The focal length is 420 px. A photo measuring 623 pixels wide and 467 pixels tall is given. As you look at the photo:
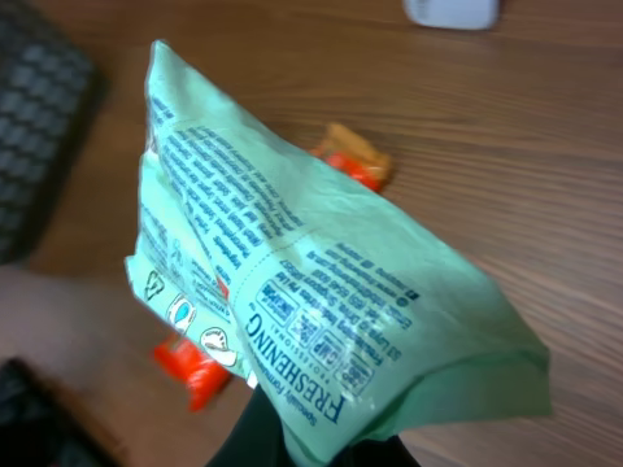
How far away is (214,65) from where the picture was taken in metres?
0.57

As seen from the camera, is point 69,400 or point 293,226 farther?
point 69,400

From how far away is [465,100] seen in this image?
415 mm

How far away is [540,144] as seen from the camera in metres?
0.38

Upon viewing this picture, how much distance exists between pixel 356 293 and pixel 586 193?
0.36m

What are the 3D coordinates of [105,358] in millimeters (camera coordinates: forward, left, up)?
(518, 253, -154)

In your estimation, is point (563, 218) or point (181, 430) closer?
point (563, 218)

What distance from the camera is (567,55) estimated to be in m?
0.39

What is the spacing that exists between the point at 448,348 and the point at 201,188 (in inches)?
2.37

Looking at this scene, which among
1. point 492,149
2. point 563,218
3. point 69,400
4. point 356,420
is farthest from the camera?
point 69,400

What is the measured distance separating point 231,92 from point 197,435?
0.41 metres

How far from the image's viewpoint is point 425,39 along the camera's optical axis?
1.483 ft

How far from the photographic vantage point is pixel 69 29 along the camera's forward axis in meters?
0.75

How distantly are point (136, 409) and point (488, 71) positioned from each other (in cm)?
52.4

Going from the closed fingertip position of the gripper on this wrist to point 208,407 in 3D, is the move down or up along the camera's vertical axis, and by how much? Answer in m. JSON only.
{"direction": "down", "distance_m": 0.149}

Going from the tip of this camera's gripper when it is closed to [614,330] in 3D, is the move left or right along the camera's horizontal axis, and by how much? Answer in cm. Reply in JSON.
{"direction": "right", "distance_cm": 23.2}

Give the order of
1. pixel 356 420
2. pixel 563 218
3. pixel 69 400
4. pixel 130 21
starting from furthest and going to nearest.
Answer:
pixel 130 21
pixel 69 400
pixel 563 218
pixel 356 420

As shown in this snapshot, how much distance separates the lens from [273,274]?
77 mm

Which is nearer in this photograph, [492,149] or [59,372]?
[492,149]

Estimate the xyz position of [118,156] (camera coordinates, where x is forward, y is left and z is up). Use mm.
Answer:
(605, 276, 111)

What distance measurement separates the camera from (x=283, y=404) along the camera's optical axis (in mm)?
70

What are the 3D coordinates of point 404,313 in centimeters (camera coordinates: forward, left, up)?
(7.1, -1.6, -1.3)

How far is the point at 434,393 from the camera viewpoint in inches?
2.63

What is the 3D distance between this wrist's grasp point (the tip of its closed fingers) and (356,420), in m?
0.03

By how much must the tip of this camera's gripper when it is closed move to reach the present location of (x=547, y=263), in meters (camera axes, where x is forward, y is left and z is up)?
(0.253, -0.196, 0.009)

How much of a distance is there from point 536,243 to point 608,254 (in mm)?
52

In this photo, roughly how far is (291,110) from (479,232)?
0.847 feet
